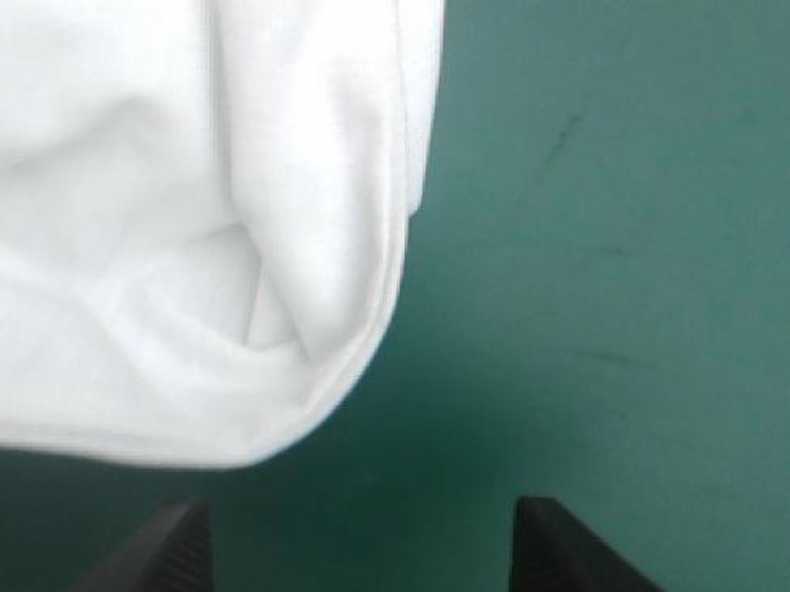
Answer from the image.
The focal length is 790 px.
**To center the T-shirt at (111, 224) on the gripper's axis, what sideways and vertical motion is required? Give it in cm. Tell me briefly.**
It needs 5.0 cm left and 3.9 cm up.

**What's the approach distance from the fingertips to the T-shirt at (111, 224)? Give it in cm. Tell me briefly.**
Approximately 5.7 cm.

